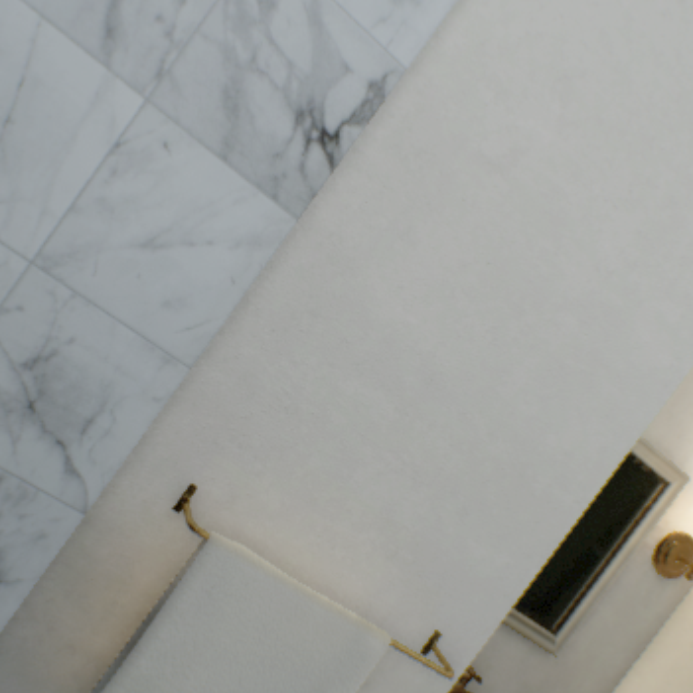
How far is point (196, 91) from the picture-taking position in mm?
790

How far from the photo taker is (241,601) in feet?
2.76

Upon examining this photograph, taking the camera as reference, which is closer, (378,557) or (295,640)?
(295,640)

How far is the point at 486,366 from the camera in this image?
101 cm

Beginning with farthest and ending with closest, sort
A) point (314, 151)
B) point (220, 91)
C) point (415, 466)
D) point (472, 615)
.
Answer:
1. point (472, 615)
2. point (415, 466)
3. point (314, 151)
4. point (220, 91)

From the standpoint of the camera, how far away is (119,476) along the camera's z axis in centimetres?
86

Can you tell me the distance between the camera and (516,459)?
41.8 inches

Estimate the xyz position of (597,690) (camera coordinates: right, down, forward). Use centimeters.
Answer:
(76, 105, 201)

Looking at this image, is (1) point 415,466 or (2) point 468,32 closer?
(2) point 468,32

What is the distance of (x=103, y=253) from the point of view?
2.59 feet

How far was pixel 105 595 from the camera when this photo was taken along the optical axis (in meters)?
0.89

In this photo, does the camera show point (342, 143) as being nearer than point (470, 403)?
Yes

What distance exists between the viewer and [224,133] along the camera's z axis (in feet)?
2.66

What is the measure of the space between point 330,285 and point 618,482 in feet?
4.38

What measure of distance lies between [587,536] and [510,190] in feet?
4.17

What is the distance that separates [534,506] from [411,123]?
25.6 inches

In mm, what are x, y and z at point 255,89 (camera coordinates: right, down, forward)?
(-121, -332, 812)

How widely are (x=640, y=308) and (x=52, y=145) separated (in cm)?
92

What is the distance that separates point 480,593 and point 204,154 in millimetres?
832

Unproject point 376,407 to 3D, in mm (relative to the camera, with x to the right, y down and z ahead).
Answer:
(41, 93, 965)

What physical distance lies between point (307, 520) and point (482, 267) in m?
0.47

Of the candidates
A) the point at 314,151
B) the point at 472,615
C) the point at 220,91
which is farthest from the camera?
the point at 472,615

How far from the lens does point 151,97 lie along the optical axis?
77 cm
